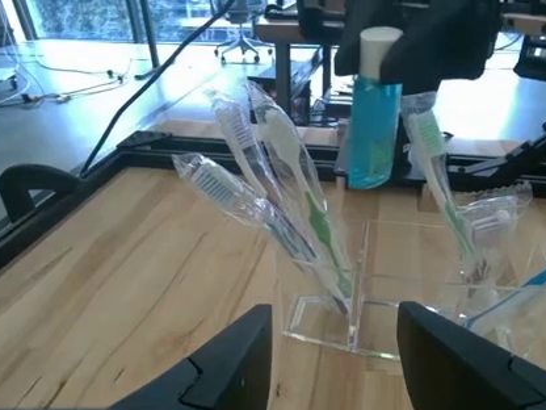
With respect to the fingertips, the small teal bottle shows up on the right side of the frame.
to line up with the gripper, the white cap at pixel (378, 38) should go in the frame to the left.
For the white cap at pixel (378, 38) versus the small teal bottle in the camera frame, the vertical direction is up.
